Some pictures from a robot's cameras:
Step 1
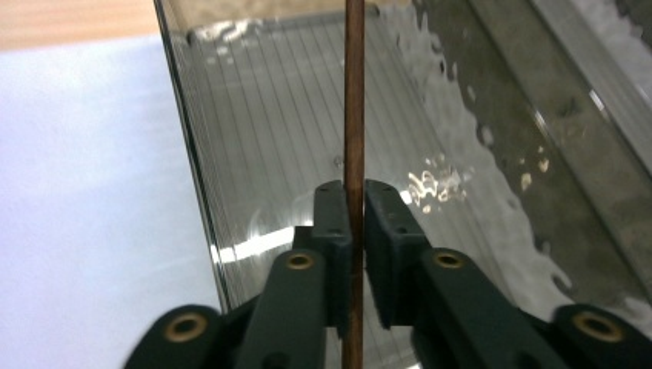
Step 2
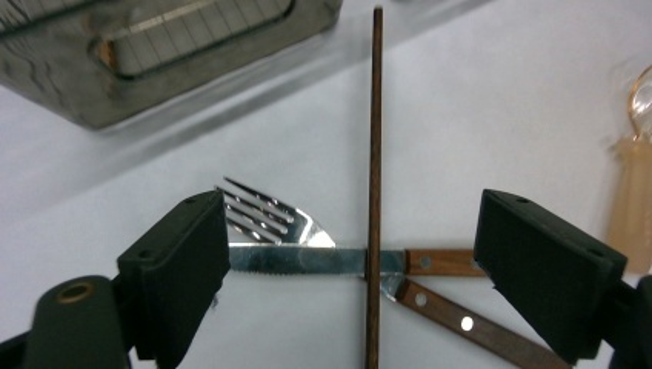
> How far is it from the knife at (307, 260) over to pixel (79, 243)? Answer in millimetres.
114mm
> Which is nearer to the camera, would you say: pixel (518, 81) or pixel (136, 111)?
pixel (136, 111)
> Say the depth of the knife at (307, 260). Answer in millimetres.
170mm
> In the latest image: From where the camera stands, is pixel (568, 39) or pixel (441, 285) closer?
pixel (441, 285)
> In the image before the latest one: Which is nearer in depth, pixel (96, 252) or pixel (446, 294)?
pixel (446, 294)
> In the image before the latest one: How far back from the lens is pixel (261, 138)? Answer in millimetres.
213mm
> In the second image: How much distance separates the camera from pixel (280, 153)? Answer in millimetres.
181mm
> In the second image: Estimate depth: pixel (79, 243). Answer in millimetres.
164mm
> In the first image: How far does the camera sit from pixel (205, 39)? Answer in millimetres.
235mm
